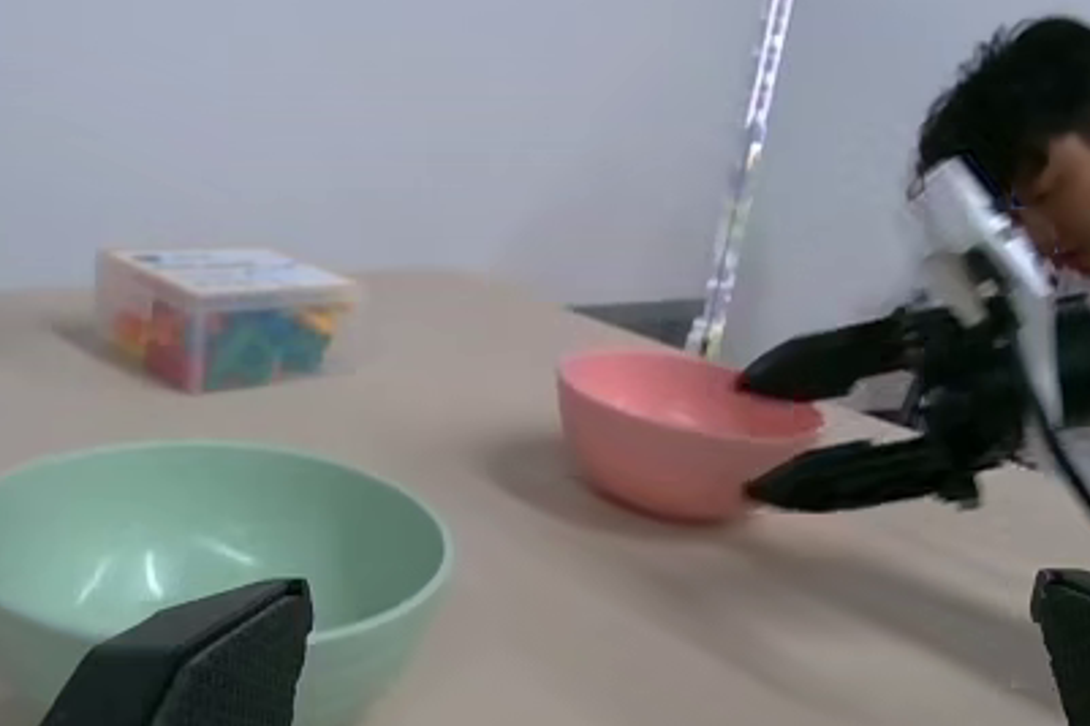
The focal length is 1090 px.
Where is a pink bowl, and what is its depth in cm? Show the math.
Position in the image: (664, 433)
Endpoints: (561, 398), (770, 467)
Size in the image = √((770 - 561)² + (467 - 398)²) = 220 px
Physical size ≈ 9.8 cm
Distance from the camera = focal length · physical size / size in the image = 1090 · 9.8 / 220 = 48.6 cm
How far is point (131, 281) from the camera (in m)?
0.577
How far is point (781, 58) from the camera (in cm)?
122.7
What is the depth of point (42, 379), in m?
0.548
